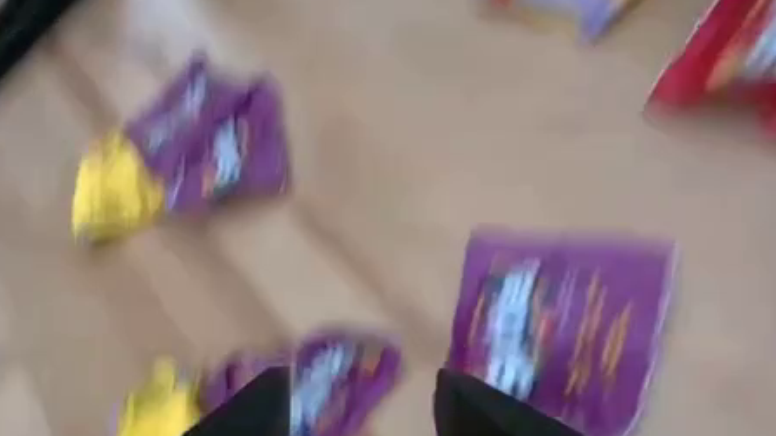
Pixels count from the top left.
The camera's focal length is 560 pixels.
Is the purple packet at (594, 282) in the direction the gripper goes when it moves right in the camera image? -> Yes
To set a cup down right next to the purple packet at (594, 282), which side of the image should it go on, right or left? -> Right
